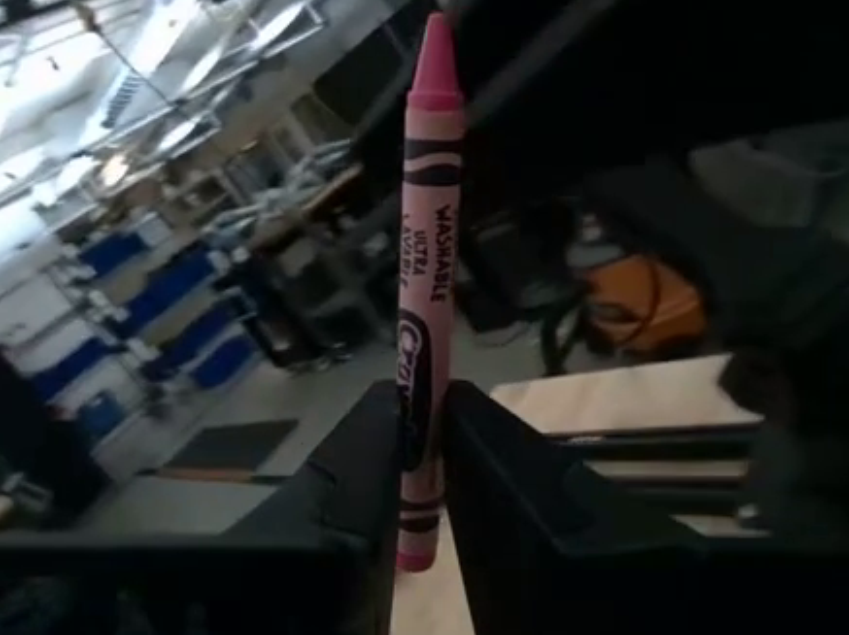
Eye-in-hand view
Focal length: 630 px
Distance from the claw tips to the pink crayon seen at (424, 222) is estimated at four centimetres.
